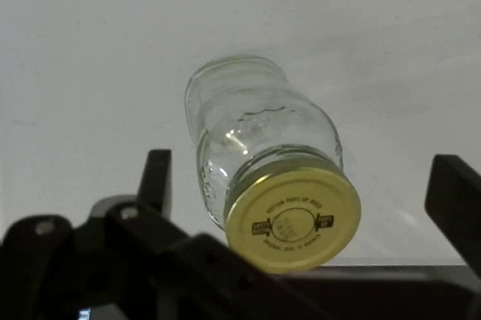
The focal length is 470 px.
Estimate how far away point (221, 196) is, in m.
0.240
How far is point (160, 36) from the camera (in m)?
0.362
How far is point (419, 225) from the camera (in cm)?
45.1
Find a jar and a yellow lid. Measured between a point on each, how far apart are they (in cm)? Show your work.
Jar: at (281, 198), depth ~ 21.7 cm
Yellow lid: at (292, 220), depth ~ 22.3 cm
Difference across the image ~ 1.3 cm
Depth difference = 22.3 - 21.7 = 0.6 cm
Straight-line distance = sqrt(difference across the image**2 + depth difference**2) = sqrt(1.3**2 + 0.6**2) = 1.4 cm
